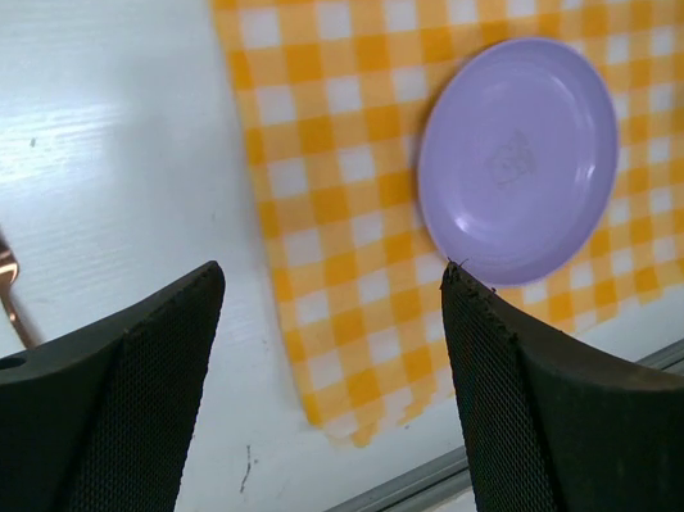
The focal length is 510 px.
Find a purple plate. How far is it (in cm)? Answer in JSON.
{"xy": [519, 150], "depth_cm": 42.0}
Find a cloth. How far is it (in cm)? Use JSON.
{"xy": [350, 4], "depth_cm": 34.7}
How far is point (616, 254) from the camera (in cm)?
48.7
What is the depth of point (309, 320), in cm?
37.2
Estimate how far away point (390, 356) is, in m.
0.403
